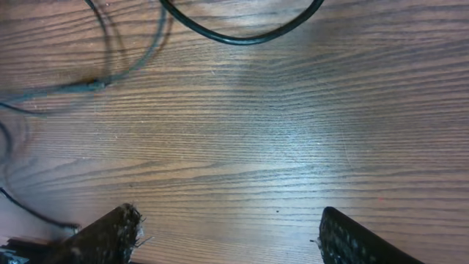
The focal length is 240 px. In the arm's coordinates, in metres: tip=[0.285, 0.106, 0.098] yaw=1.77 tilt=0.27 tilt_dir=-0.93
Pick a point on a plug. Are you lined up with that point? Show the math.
Plug: pixel (91, 86)
Spot straight below the gripper: (266, 107)
Gap right in the image ≈ -0.163 m
Gap up in the image ≈ -0.001 m
Image right, in the arm's axes = (cos(yaw), sin(yaw)) = (cos(1.77), sin(1.77)) = (-0.198, 0.980)
Image up, in the arm's axes = (-sin(yaw), cos(yaw)) = (-0.980, -0.198)
Move = gap right · image right + gap up · image up = -0.163 · (-0.198, 0.980) + (-0.001) · (-0.980, -0.198) = (0.033, -0.160) m
Target = tip + move = (0.285, 0.106) + (0.033, -0.160) = (0.318, -0.054) m
Length of the move = √(0.033² + (-0.160)²) = 0.163 m
Lined up (within 0.02 m)? 0.163 ≥ 0.02, so no
